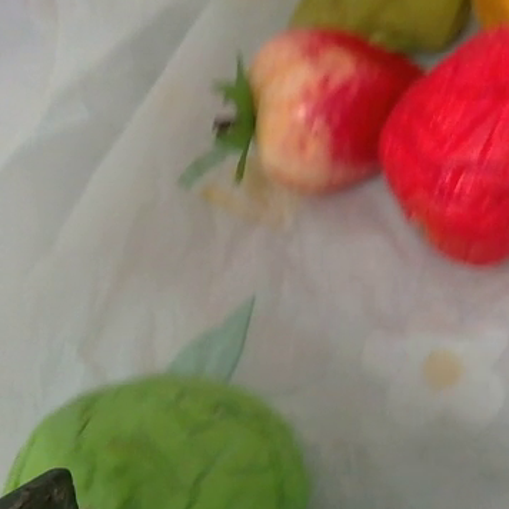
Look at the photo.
Query: Should the gripper move up or down in the image if it needs to get closer to the green fruit at <160, 508>?
a) down
b) up
Result: a)
Query: Please state how far the green fruit at <160, 508> has to travel left/right, up/down and forward/back, in directions relative to the camera, to get to the strawberry-like fruit at <318, 105>.
a) 31 mm to the right, 103 mm down, 68 mm forward
b) 31 mm to the right, 103 mm up, 68 mm forward
c) 31 mm to the left, 103 mm up, 68 mm forward
d) 31 mm to the left, 103 mm down, 68 mm forward
Result: b)
